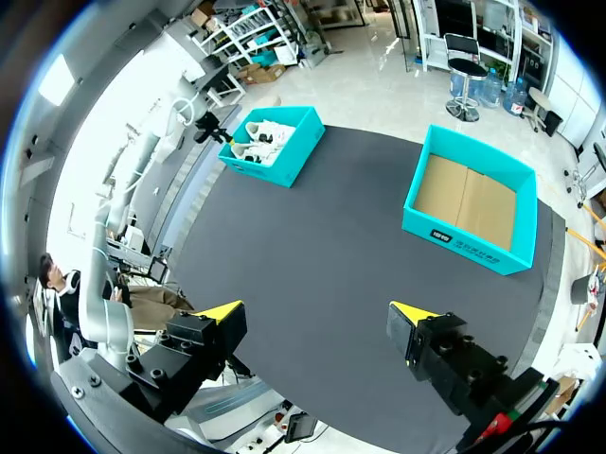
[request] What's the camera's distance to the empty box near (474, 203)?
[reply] 46.3 centimeters
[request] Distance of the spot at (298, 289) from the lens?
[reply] 59.2 centimeters
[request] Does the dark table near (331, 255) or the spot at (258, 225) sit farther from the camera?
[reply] the spot at (258, 225)
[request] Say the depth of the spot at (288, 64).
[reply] 255.5 centimeters
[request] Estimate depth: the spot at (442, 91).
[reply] 149.6 centimeters
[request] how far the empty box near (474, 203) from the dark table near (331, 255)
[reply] 47.9 centimeters
